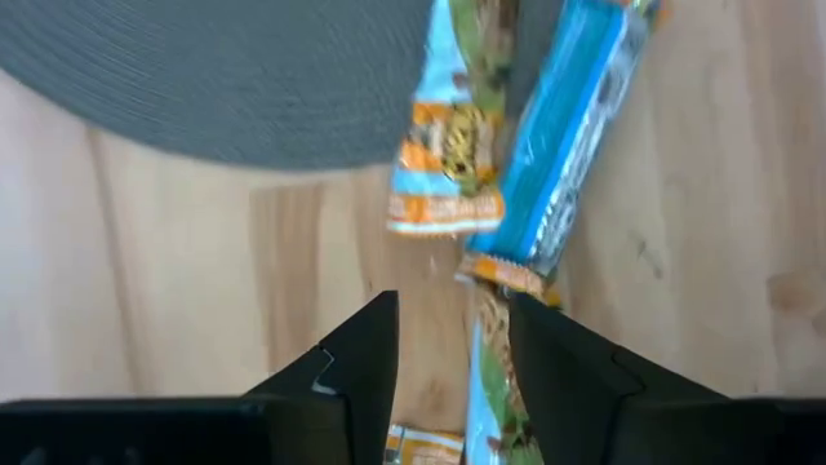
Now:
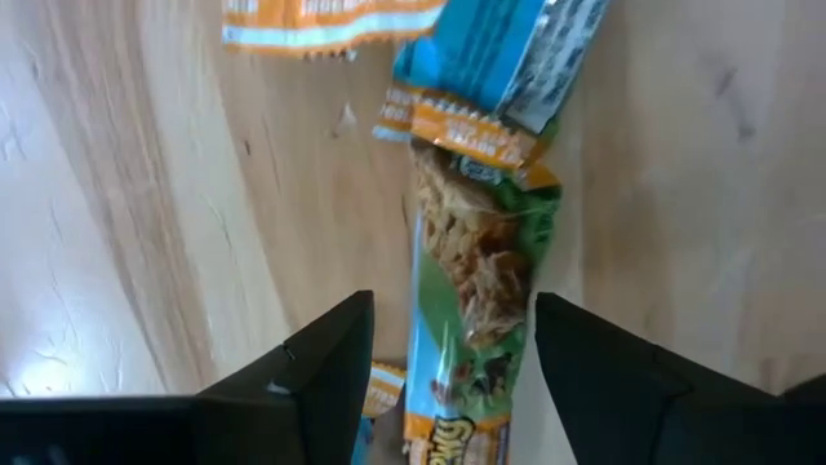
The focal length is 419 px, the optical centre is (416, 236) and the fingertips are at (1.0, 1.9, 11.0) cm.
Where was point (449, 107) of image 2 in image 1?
[500, 259]
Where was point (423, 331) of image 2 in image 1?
[482, 398]
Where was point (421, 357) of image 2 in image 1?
[479, 420]
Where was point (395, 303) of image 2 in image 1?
[457, 386]
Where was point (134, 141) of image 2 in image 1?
[301, 276]
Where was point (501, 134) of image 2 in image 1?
[527, 275]
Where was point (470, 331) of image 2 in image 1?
[513, 397]
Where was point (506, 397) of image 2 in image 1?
[538, 452]
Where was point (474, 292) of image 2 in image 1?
[515, 369]
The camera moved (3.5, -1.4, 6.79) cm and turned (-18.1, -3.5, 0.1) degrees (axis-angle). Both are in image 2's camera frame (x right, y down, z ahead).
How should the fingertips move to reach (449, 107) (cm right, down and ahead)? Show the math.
Same point in image 1: (500, 259)
Lens distortion: small
Without the rotation = (500, 259) rotated by (18.1, 3.5, -0.1) degrees = (530, 123)
Shift in x = 530 − 449 = 81 px
Pixels from centre = 530 − 416 = 114 px
Depth = (focal length × move right − pixels from centre × move ahead) ÷ shift = (419 × 3.5 − 114 × 6.79) ÷ 81 = (1466.5 − 774.06) ÷ 81 = 692.44 ÷ 81 = 8.5 cm
Right of the camera = (x − centre x) × depth ÷ focal length = (449 − 416) × 8.5 ÷ 419 = 0.7 cm
Down from the camera = (y − centre y) × depth ÷ focal length = (107 − 236) × 8.5 ÷ 419 = -2.6 cm
From the fingertips = (right, down, depth) − fingertips = (0.7, -2.6, 8.5) − (1.0, 1.9, 11.0) = (-0.3, -4.5, -2.5) cm
If I closed now, would that point be between the fingertips? no
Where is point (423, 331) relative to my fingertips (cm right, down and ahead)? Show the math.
Same point in image 1: (482, 398)
Lens distortion: small
Without the rotation = (482, 398) rotated by (18.1, 3.5, -0.1) degrees = (504, 259)
Shift in x = 504 − 423 = 81 px
Pixels from centre = 504 − 416 = 88 px
Depth = (focal length × move right − pixels from centre × move ahead) ÷ shift = (419 × 3.5 − 88 × 6.79) ÷ 81 = (1466.5 − 597.52) ÷ 81 = 868.98 ÷ 81 = 10.7 cm
Right of the camera = (x − centre x) × depth ÷ focal length = (423 − 416) × 10.7 ÷ 419 = 0.2 cm
Down from the camera = (y − centre y) × depth ÷ focal length = (331 − 236) × 10.7 ÷ 419 = 2.4 cm
From the fingertips = (right, down, depth) − fingertips = (0.2, 2.4, 10.7) − (1.0, 1.9, 11.0) = (-0.8, 0.5, -0.3) cm
If I closed now, would that point be between the fingertips? yes
